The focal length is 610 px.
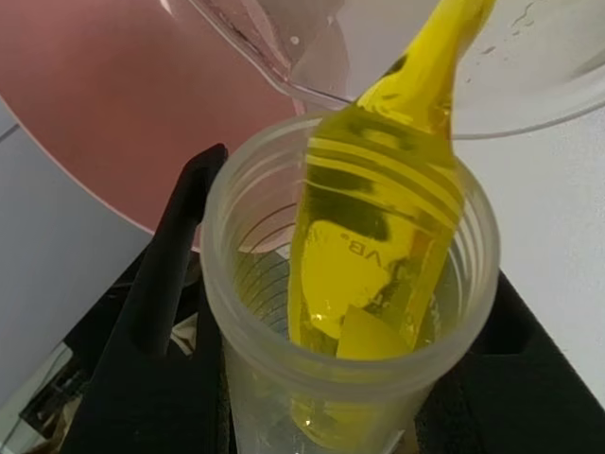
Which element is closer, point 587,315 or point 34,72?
point 34,72

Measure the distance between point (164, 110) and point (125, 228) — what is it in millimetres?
406

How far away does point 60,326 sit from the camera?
2.038ft

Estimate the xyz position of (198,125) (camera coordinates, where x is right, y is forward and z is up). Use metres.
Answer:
(-0.044, 0.251, 0.043)

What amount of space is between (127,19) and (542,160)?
0.17m

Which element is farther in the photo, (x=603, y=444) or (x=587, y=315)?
(x=587, y=315)

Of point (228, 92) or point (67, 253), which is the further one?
point (67, 253)

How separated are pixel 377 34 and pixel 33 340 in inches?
19.48

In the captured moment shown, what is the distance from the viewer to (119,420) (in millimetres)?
70

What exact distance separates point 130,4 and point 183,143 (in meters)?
0.06

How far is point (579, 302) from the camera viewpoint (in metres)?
0.26

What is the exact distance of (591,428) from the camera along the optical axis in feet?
0.24

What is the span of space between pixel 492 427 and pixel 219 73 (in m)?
0.20

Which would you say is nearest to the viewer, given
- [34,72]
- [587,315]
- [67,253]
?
[34,72]

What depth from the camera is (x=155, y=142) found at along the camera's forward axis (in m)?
0.25

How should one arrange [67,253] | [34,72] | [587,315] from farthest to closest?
[67,253] → [587,315] → [34,72]

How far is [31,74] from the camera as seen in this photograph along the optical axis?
0.756 ft

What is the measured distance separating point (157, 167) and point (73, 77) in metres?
0.05

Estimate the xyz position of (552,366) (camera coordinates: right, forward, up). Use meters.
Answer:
(0.031, 0.080, -0.017)

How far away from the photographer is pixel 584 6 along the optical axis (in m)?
0.17

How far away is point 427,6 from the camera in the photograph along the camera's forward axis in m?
0.20

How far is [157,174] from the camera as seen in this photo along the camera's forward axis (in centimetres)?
24.5

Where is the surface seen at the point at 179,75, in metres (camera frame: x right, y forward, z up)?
(-0.052, 0.250, 0.064)
